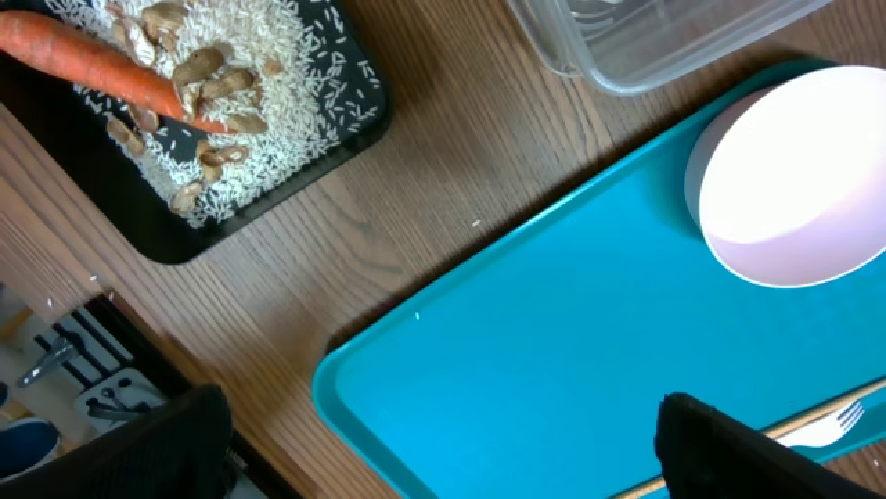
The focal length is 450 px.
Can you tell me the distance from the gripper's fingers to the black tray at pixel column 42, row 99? 13.0 inches
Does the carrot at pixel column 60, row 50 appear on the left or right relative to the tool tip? left
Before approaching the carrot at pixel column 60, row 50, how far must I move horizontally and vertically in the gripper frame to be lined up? left 8.4 inches, up 2.5 inches
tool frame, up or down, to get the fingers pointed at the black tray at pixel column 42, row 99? up
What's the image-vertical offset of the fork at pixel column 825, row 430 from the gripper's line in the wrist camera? down 8.2 inches
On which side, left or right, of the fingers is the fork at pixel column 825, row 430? right
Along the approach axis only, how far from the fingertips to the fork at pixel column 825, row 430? 7.2 inches
